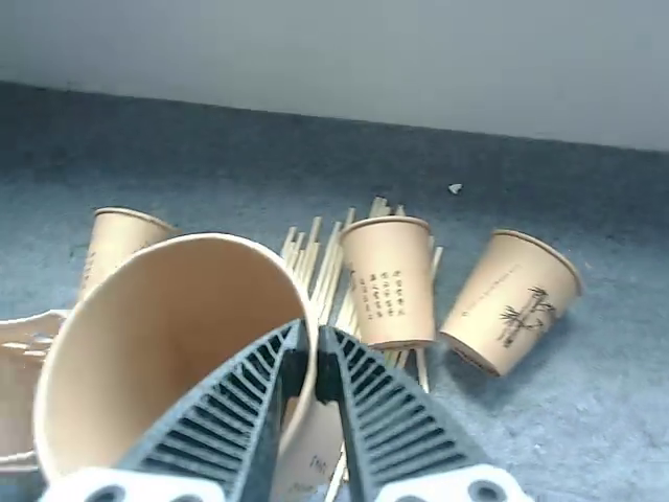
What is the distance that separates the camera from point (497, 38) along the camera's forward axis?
0.39 meters

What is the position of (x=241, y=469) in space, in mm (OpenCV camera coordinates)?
(-18, 37, 82)

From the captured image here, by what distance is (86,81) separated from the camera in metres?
0.58

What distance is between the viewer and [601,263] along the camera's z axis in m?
0.38

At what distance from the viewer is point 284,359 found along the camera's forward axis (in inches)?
4.59

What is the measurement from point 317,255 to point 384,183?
0.09m

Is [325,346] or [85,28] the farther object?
[85,28]

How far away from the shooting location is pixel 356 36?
0.43 m

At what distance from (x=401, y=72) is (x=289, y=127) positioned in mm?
127

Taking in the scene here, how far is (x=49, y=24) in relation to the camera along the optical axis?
0.51m

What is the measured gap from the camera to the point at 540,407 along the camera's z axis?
13.14 inches

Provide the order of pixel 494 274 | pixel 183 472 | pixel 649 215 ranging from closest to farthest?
pixel 183 472
pixel 494 274
pixel 649 215

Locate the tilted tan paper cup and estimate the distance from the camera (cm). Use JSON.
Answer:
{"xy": [512, 301], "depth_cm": 31.4}

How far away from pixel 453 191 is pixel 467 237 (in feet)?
0.16

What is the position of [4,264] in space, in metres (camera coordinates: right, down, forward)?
(-0.334, 0.011, 0.462)

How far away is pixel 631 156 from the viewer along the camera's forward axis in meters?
0.42

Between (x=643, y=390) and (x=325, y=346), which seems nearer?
(x=325, y=346)

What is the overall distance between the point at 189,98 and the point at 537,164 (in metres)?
0.39
